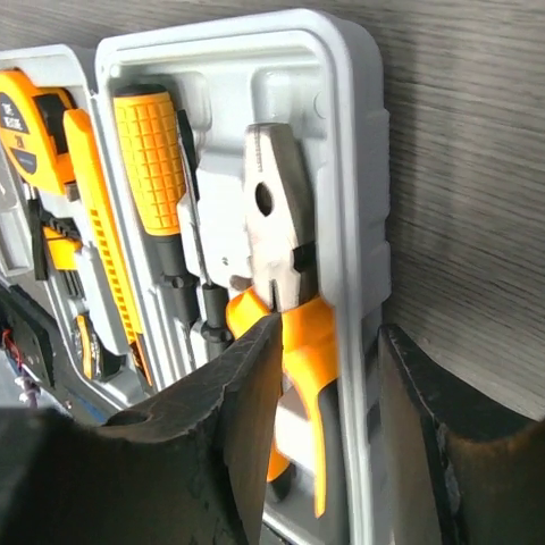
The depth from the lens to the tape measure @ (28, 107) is 226 millimeters.
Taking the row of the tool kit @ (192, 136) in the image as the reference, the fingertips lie below it.
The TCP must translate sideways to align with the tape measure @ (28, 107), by 141 millimeters to the left.
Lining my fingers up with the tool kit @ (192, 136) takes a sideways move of 50 millimeters to the left.
